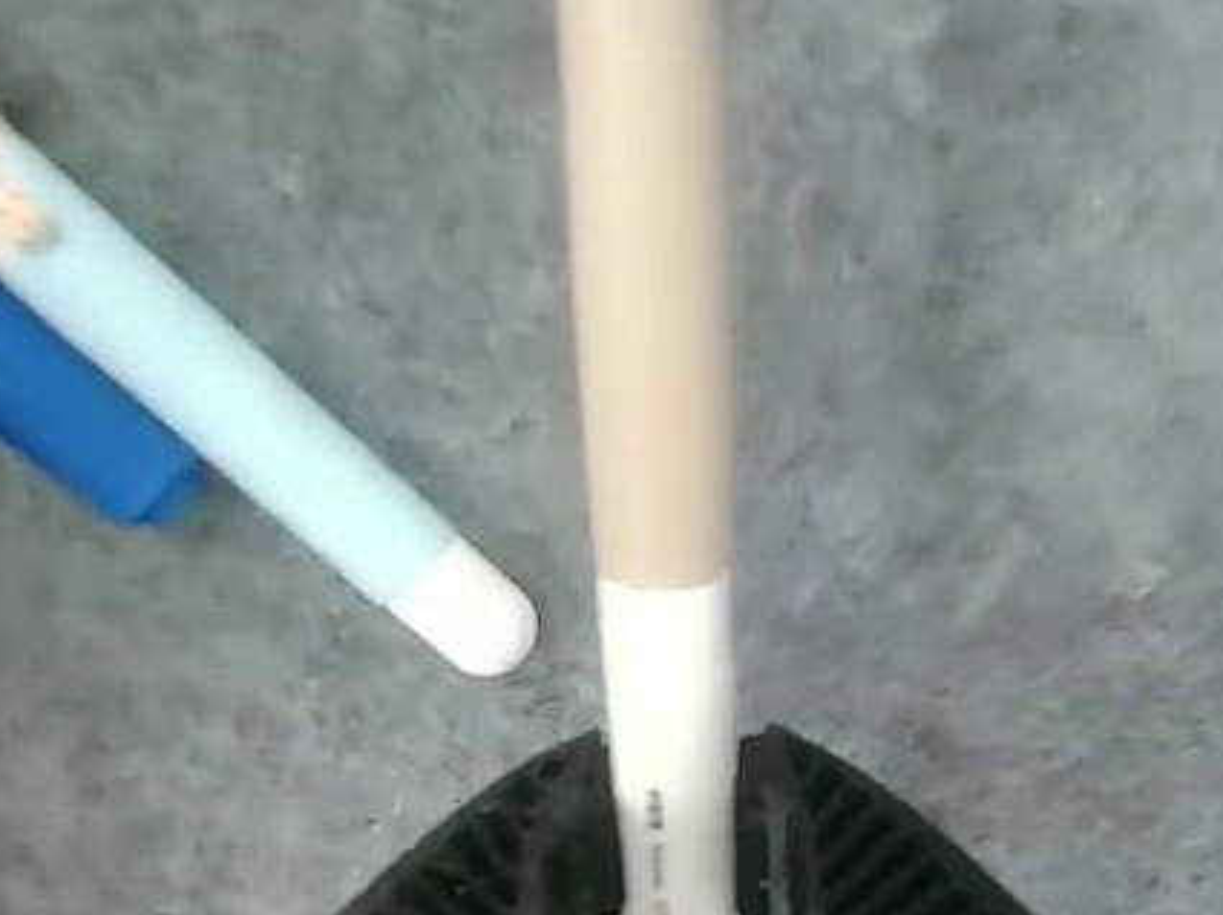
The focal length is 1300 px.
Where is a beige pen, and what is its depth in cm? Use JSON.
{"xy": [646, 361], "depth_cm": 10.3}
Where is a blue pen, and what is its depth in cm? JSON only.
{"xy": [35, 372], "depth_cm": 13.0}
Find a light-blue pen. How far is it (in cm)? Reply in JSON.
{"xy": [240, 418], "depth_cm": 13.3}
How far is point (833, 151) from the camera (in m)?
0.132
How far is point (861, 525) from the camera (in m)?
0.146
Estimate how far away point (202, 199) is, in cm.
13.2
